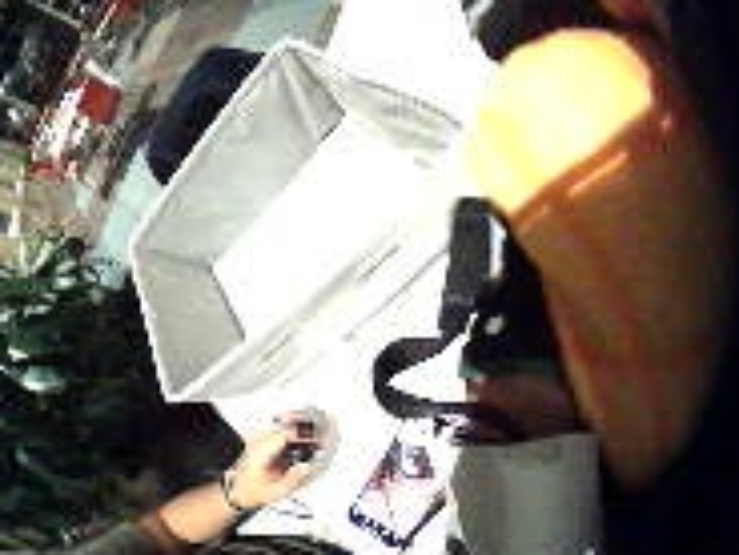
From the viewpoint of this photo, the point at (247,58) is 53.8 cm away.
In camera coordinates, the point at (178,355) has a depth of 28.2 cm.
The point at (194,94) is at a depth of 52.8 cm.
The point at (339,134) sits 40.7 cm from the camera.
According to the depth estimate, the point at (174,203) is 32.4 cm from the camera.
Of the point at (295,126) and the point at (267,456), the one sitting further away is the point at (295,126).
